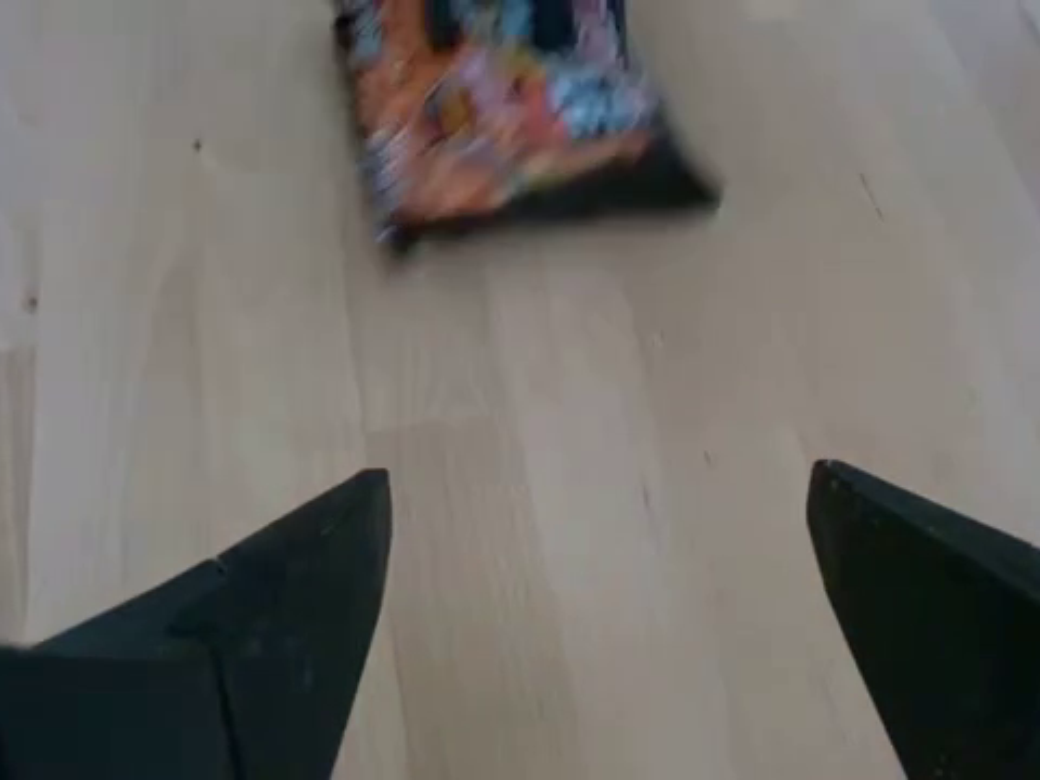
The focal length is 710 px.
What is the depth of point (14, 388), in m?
0.20
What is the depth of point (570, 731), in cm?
19.0
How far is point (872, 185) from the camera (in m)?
0.28
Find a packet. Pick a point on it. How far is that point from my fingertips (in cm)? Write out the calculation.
Where the fingertips would meet: at (594, 510), depth ≈ 10.9 cm
Packet: at (497, 98), depth ≈ 24.8 cm
Forward = object depth − fingertip depth = 24.8 − 10.9 = 13.9 cm
Right of the fingertips ≈ -2.1 cm
Down from the fingertips ≈ -12.1 cm
Straight-line distance = √(forward² + right² + down²) = √(13.9² + (-2.1)² + (-12.1)²) = 18.5 cm
